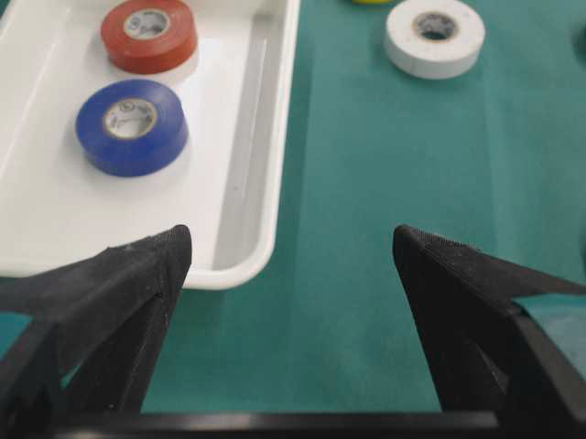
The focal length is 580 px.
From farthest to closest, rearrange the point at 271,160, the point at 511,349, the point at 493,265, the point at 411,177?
the point at 411,177 > the point at 271,160 > the point at 493,265 > the point at 511,349

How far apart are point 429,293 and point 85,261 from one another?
0.078 metres

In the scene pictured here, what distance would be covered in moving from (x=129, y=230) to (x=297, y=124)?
0.143 metres

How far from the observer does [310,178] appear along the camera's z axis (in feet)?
1.327

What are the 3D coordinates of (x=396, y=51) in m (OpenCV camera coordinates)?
(0.087, -0.126, 0.448)

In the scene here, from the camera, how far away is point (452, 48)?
17.40 inches

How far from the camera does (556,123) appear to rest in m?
0.426

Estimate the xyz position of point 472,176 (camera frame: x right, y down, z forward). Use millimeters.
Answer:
(131, -27, 403)

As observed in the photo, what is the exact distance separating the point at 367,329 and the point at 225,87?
0.717 feet

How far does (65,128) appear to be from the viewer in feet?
1.413

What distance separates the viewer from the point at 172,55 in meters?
0.448

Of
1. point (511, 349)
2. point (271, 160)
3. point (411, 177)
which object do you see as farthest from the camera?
point (411, 177)

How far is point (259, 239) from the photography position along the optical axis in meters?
0.335

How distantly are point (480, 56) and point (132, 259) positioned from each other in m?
0.407

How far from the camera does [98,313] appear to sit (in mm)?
108

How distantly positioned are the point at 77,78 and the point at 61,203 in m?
0.118

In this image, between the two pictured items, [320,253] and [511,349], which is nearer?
[511,349]

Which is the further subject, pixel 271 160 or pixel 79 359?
pixel 271 160

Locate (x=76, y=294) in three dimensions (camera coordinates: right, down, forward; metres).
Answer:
(-0.038, 0.015, 0.106)

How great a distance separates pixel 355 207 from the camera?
15.42 inches

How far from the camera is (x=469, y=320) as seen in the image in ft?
0.357

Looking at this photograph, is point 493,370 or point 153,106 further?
point 153,106

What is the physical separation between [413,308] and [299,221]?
24.1 centimetres
